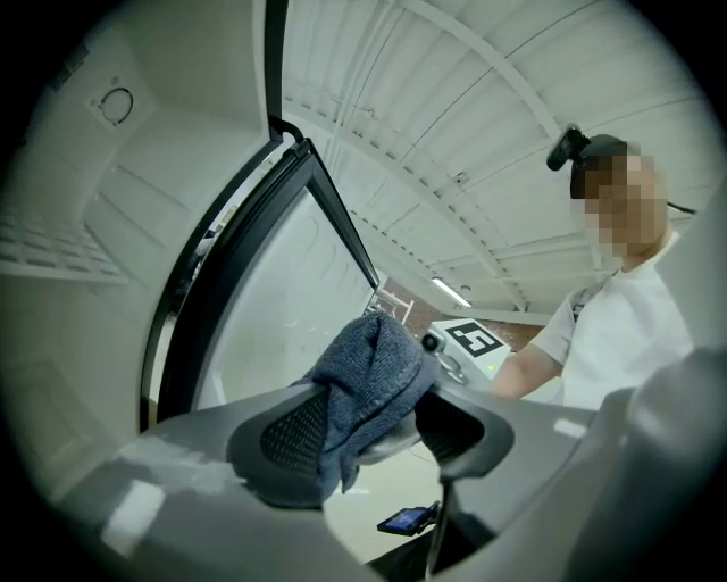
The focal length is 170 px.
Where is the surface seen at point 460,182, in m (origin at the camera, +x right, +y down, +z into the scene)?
(0.984, -1.243, 1.545)

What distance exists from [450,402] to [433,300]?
13.632 feet

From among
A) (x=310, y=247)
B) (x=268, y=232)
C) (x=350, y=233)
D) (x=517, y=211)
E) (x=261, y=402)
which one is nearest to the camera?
(x=261, y=402)

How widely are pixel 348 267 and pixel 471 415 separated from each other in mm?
319

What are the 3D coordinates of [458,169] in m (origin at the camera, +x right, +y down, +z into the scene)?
(0.909, -1.307, 1.424)

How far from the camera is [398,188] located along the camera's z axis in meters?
2.06

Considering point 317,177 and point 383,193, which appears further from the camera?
point 383,193

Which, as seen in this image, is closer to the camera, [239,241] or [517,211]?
[239,241]

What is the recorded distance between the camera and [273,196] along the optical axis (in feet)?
0.46

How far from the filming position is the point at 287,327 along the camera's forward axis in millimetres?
253

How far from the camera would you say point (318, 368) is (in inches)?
3.72

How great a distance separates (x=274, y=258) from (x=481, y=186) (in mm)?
2119

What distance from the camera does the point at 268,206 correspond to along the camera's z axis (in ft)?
0.46

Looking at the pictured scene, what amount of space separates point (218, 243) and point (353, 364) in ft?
0.52

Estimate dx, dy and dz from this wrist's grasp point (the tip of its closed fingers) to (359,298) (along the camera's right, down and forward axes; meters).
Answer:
(-0.036, -0.047, 0.341)

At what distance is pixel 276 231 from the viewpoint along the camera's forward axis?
162 millimetres

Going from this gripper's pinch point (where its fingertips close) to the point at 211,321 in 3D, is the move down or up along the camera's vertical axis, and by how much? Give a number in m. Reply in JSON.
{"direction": "up", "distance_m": 0.029}

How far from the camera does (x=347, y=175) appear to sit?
2.24 meters

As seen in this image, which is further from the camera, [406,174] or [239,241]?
[406,174]

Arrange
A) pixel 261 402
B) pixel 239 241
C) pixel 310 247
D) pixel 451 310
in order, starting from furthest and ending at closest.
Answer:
pixel 451 310 → pixel 310 247 → pixel 239 241 → pixel 261 402

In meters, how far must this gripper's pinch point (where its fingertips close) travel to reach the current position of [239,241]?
0.17

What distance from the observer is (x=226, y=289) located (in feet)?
0.44

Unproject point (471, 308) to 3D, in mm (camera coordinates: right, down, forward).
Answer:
(2307, 283, 3568)

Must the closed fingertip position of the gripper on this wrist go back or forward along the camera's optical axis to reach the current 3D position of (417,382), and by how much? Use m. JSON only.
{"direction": "back", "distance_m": 0.027}

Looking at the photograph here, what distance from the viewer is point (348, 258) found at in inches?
12.97

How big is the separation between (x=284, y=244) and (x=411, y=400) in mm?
195

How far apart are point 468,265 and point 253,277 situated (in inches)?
124.70
